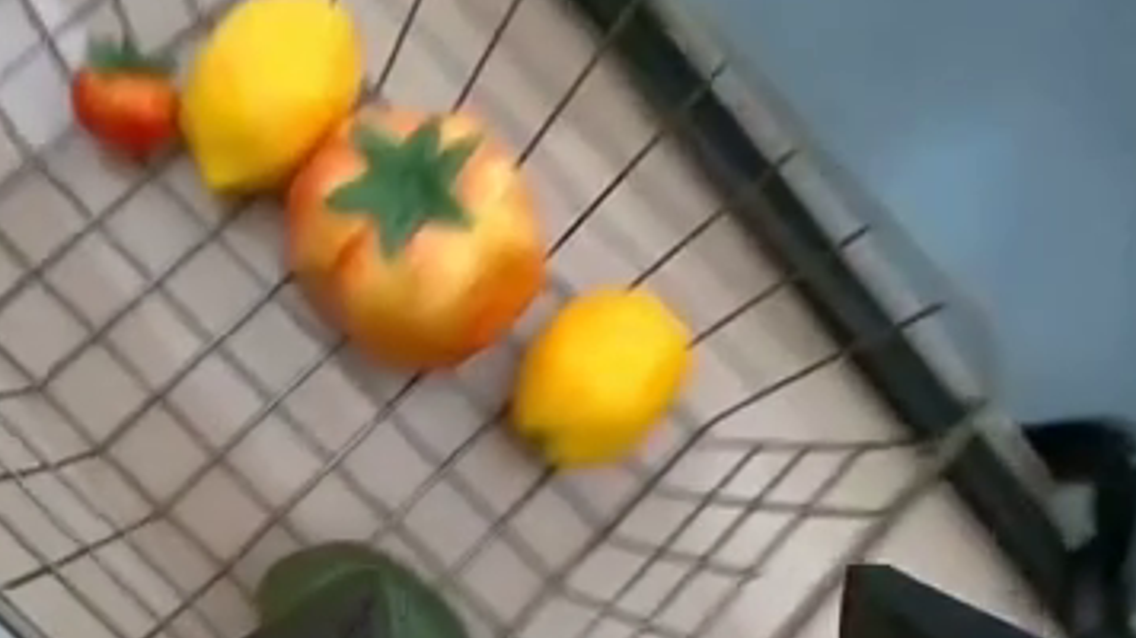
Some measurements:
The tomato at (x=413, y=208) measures 7.6 cm across.
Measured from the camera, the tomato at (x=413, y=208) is 29.7 cm away.
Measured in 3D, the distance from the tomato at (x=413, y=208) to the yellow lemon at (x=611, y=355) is 7.5 cm.
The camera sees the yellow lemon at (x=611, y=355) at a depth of 32.2 cm.
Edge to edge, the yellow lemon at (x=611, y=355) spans 6.0 cm.
